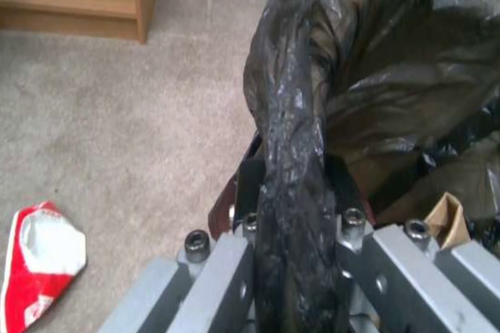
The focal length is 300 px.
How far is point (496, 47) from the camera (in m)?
0.183
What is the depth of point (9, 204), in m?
0.553
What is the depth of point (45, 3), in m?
0.823
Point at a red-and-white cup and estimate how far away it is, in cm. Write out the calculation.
Pixel: (39, 269)
Endpoints: (5, 271), (73, 280)
Size in the image = √((73 - 5)² + (280 - 271)²) = 69 px
Real size ≈ 11.0 cm
Depth = focal length × real size / size in the image = 300 × 11.0 / 69 = 47.8 cm
